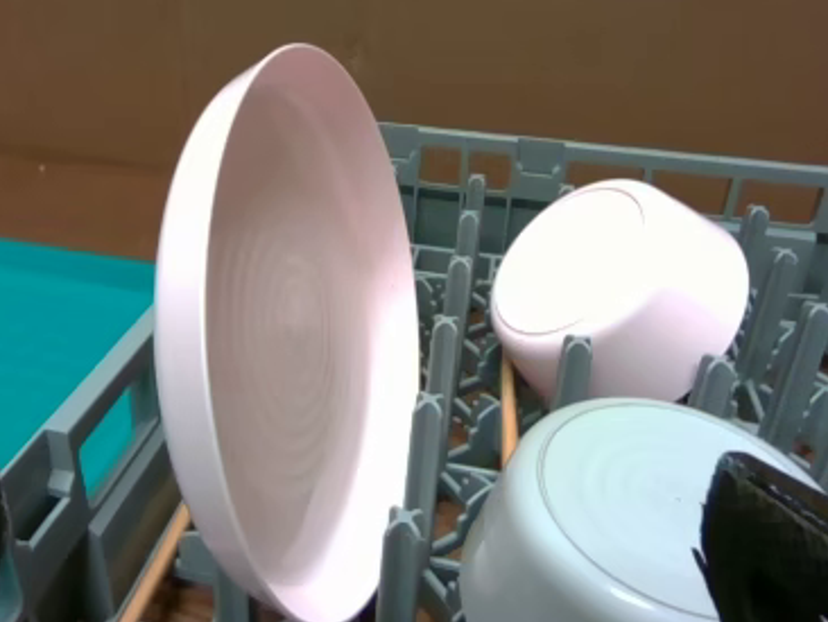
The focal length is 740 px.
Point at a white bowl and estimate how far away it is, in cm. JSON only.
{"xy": [621, 270], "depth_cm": 30.5}
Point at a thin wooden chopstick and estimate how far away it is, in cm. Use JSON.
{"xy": [148, 577], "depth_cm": 27.4}
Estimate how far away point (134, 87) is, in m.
0.67
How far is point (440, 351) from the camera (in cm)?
35.2
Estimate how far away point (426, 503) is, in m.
0.27
